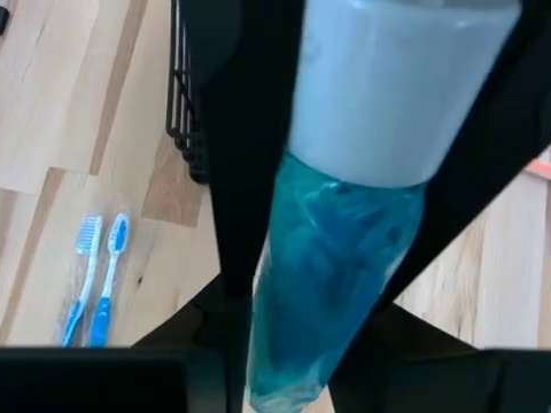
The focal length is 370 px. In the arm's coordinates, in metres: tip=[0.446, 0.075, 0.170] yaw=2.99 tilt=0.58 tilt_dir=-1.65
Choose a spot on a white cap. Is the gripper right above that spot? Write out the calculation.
White cap: pixel (397, 57)
Spot straight below the gripper: (282, 271)
Error right in the image ≈ 0.008 m
Error up in the image ≈ 0.017 m
Image right, in the arm's axes = (cos(yaw), sin(yaw)) = (cos(2.99), sin(2.99)) = (-0.989, 0.151)
Image up, in the arm's axes = (-sin(yaw), cos(yaw)) = (-0.151, -0.989)
Move = error right × image right + error up × image up = 0.008 × (-0.989, 0.151) + 0.017 × (-0.151, -0.989) = (-0.010, -0.016) m
Goal = tip + move = (0.446, 0.075) + (-0.010, -0.016) = (0.436, 0.059) m
Distance to move = √((-0.010)² + (-0.016)²) = 0.019 m
Lined up (within 0.02 m)? 0.019 < 0.02, so yes
